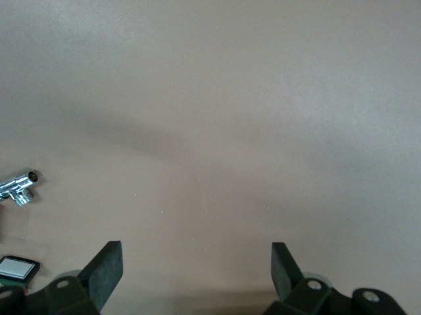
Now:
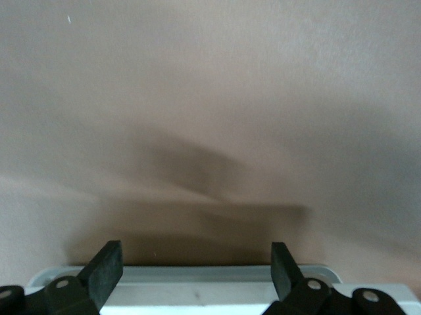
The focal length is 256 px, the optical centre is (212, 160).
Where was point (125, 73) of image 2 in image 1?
[226, 265]
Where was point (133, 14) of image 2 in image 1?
[231, 245]
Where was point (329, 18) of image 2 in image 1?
[312, 240]
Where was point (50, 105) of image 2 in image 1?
[189, 279]
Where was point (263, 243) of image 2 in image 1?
out of view
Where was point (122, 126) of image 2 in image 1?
[222, 284]
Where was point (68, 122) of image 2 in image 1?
[197, 285]
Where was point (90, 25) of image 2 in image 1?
[213, 250]
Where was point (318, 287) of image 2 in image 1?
on the gripper
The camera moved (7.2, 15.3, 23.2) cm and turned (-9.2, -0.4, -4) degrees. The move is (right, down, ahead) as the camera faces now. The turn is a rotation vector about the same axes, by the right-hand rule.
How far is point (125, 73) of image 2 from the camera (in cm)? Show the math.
In image 1: (226, 265)
Lens distortion: small
With the camera's turn undone = (226, 265) rotated by (9.2, 0.4, 4) degrees = (221, 220)
Disparity in y = 220 - 73 = 147 px
Pixels from centre = 220 - 160 = 60 px
Depth = (focal length * move down - pixels from centre * move ahead) / disparity = (256 * 15.3 - 60 * 23.2) / 147 = (3916.8 - 1392) / 147 = 2524.8 / 147 = 17.2 cm
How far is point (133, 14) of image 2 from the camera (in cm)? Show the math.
In image 1: (231, 245)
Lens distortion: small
With the camera's turn undone = (231, 245) rotated by (9.2, 0.4, 4) degrees = (228, 202)
Disparity in y = 202 - 14 = 188 px
Pixels from centre = 202 - 160 = 42 px
Depth = (focal length * move down - pixels from centre * move ahead) / disparity = (256 * 15.3 - 42 * 23.2) / 188 = (3916.8 - 974.4) / 188 = 2942.4 / 188 = 15.7 cm
